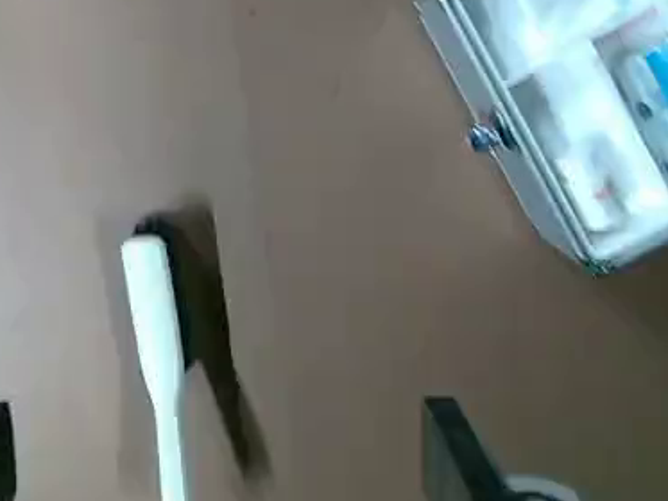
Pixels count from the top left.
### The white brush at pixel x=142, y=253: how far in front of the fingers, along the direction the hand points in m?
0.425 metres forward.

### What lateral correction lines the TCP up with the white brush at pixel x=142, y=253 in m?
0.094 metres left to line up with the white brush at pixel x=142, y=253.

